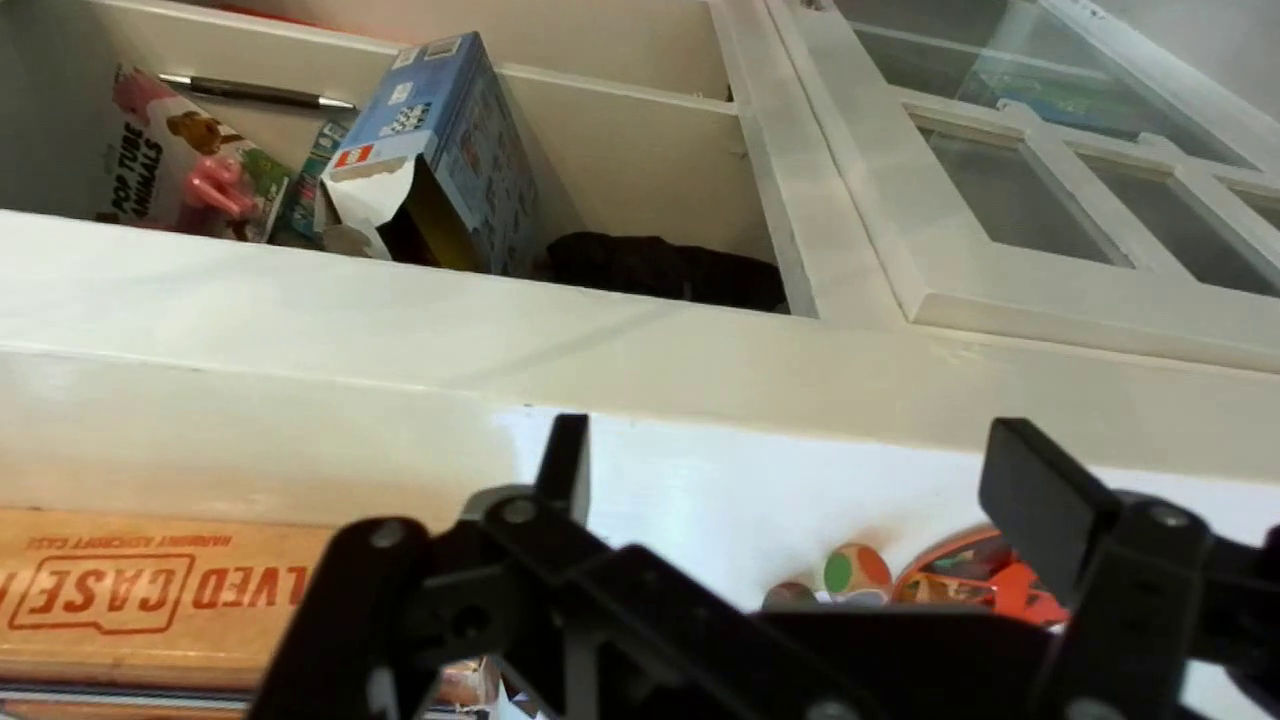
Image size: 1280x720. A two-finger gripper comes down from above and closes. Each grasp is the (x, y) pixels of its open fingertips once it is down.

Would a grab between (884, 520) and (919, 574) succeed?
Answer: No

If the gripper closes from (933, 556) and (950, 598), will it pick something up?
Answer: No

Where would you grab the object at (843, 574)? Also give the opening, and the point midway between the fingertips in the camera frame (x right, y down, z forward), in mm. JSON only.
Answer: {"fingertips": [[765, 577], [943, 547]], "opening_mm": 70, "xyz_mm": [82, 79, 289]}

